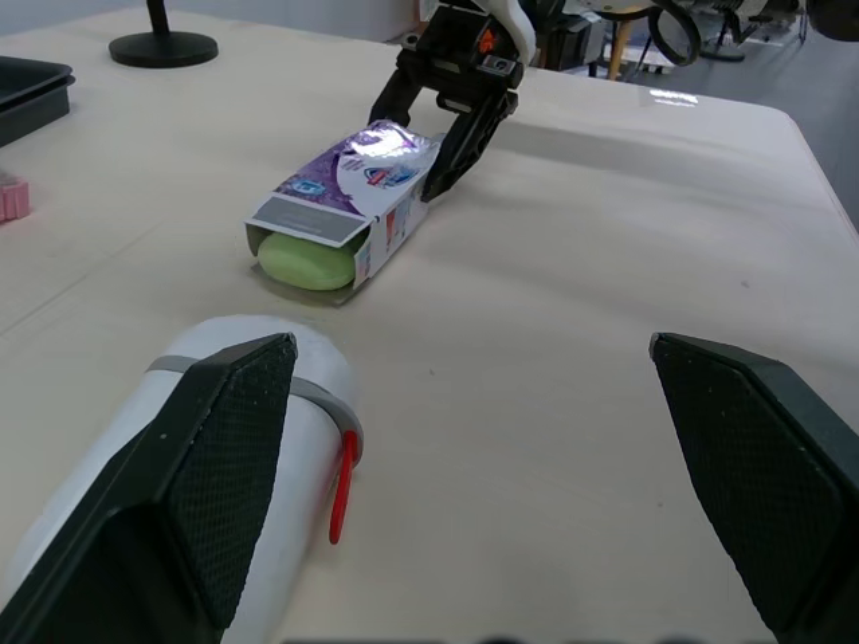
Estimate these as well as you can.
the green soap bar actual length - 46mm.
